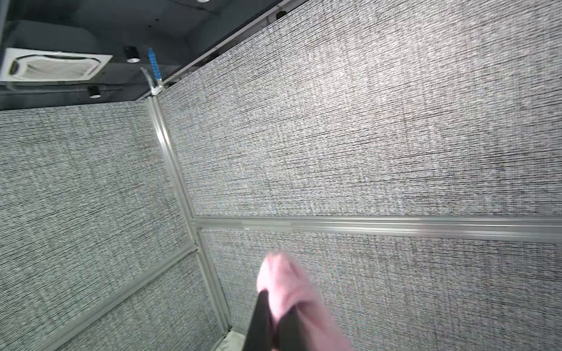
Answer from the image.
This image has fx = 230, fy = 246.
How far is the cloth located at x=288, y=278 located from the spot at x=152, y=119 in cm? About 93.1 cm
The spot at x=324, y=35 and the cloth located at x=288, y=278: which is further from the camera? The spot at x=324, y=35
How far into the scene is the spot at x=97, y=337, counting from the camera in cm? About 67.2 cm
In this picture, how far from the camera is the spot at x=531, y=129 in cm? About 37.2 cm
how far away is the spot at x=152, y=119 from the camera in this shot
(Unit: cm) About 85.3 cm
